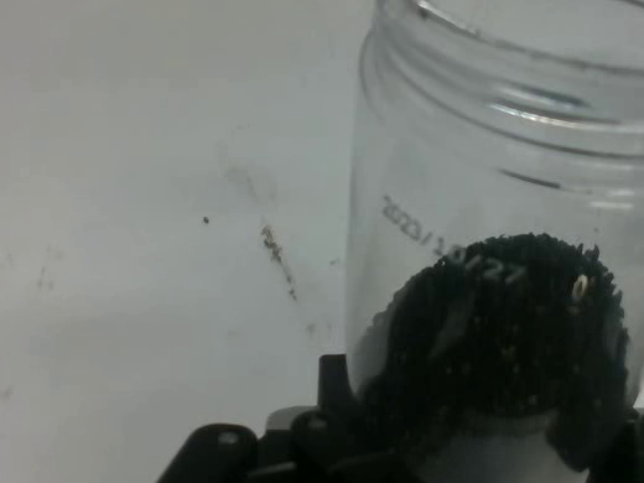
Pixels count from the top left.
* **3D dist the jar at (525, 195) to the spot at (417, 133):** 5 centimeters.
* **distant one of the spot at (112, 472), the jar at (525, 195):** The jar at (525, 195).
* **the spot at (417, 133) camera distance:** 33 centimeters.
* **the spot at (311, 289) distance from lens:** 30 centimeters.
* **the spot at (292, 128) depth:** 35 centimeters.
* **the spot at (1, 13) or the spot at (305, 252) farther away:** The spot at (1, 13).
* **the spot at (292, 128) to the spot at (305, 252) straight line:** 7 centimeters.
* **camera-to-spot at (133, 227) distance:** 32 centimeters.
